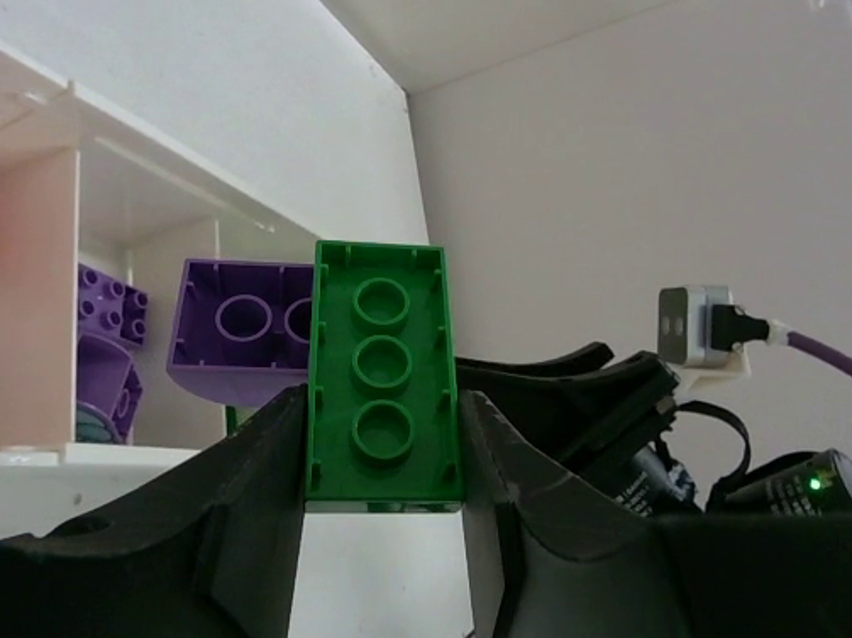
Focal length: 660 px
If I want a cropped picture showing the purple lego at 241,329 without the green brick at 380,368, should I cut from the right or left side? right
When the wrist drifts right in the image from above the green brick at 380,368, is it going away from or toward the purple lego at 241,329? away from
